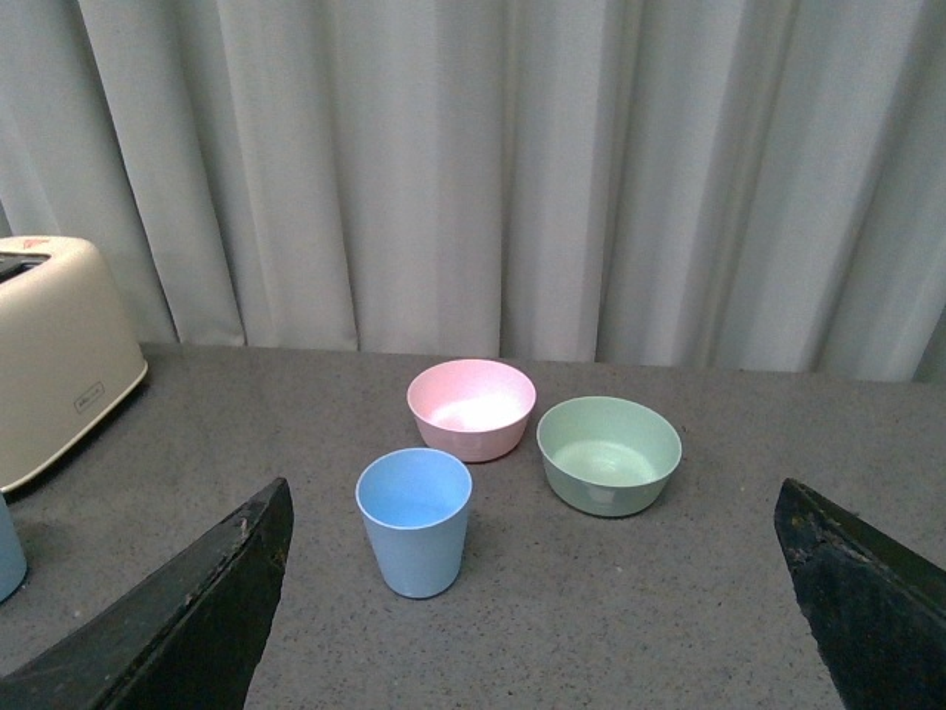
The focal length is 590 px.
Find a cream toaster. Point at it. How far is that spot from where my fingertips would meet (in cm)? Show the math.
Where the fingertips would meet: pixel (519, 494), depth ~ 10.0 cm
Cream toaster: pixel (59, 372), depth ~ 52.5 cm
Ahead = object depth - fingertip depth = 52.5 - 10.0 = 42.5 cm
Right of the fingertips ~ -38.1 cm
Down from the fingertips ~ -1.4 cm
Distance = sqrt(ahead**2 + right**2 + down**2) = sqrt(42.5**2 + (-38.1)**2 + (-1.4)**2) = 57.1 cm
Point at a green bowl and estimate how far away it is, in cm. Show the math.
Location: (606, 451)
Opposite edges: (543, 457), (682, 457)
Size in pixels = 682 - 543 = 139 px
Physical size ~ 11.5 cm
Distance from the camera = focal length * physical size / size in pixels = 590 * 11.5 / 139 = 48.8 cm
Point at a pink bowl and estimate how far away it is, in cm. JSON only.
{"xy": [470, 407], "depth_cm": 60.0}
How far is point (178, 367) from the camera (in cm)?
68.2
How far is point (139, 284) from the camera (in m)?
0.685
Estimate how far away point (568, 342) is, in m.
0.687
